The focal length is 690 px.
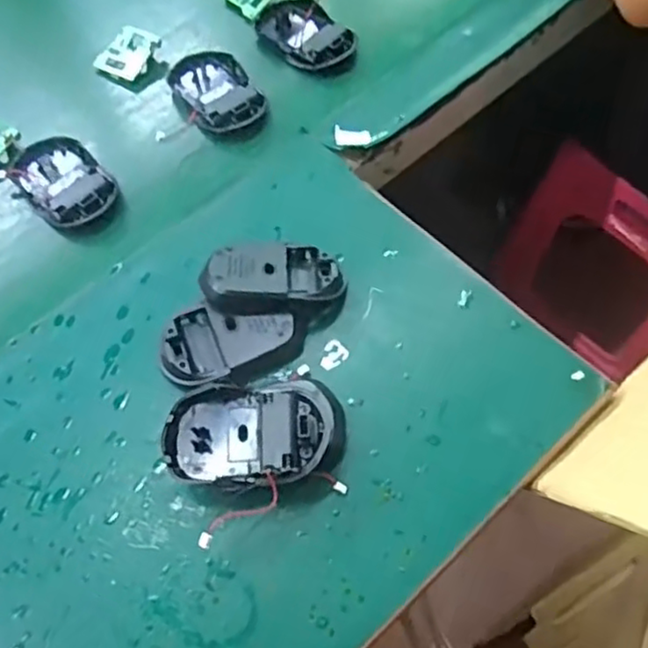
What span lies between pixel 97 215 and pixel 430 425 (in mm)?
291

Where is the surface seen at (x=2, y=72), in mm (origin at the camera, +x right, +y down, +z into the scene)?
(-320, -250, 691)

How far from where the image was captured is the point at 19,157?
0.555 meters

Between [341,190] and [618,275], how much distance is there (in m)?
0.600

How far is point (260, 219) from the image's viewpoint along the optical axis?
51.3 centimetres

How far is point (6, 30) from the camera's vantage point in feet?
2.268

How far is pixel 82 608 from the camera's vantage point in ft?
1.259

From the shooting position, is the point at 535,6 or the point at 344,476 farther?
the point at 535,6

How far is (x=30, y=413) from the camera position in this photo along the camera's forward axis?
0.443 m

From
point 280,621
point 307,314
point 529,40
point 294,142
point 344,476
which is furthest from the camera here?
point 529,40

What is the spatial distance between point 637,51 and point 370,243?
435 millimetres

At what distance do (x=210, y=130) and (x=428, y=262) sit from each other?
0.209 meters

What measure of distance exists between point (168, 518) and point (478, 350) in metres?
0.226

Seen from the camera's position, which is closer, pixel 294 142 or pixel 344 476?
pixel 344 476

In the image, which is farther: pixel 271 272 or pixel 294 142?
pixel 294 142

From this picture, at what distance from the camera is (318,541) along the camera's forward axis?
0.400 meters

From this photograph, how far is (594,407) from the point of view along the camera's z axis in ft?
1.416

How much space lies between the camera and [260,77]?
59.2cm

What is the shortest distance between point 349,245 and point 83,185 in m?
0.210

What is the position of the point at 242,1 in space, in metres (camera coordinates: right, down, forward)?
(-0.074, -0.292, 0.631)

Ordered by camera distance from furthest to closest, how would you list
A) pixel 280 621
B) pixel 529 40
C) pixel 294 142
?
pixel 529 40 > pixel 294 142 > pixel 280 621

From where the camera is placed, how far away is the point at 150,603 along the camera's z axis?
383 millimetres

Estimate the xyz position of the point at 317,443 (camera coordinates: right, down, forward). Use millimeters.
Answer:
(-4, 69, 394)
